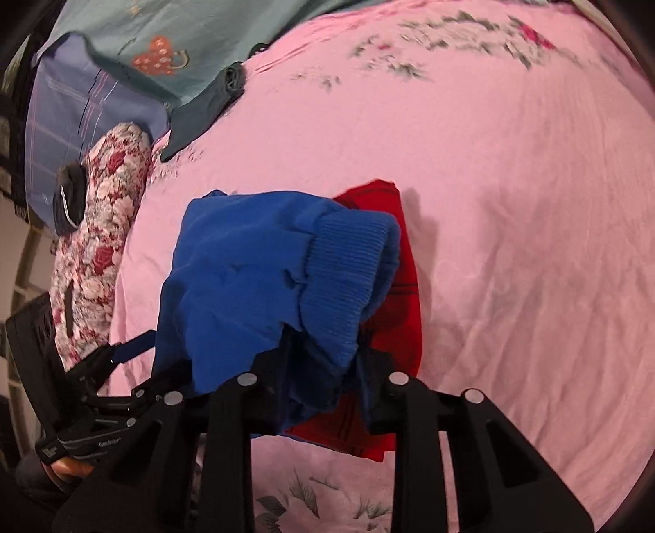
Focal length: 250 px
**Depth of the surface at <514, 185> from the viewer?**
About 13.0 centimeters.

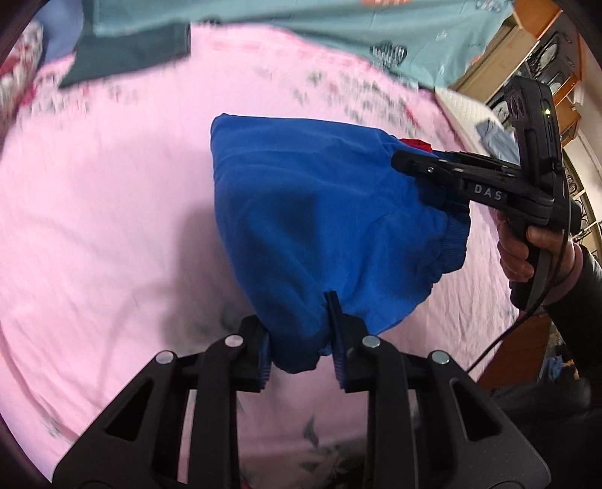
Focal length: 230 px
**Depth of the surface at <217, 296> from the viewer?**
About 17.8 centimeters.

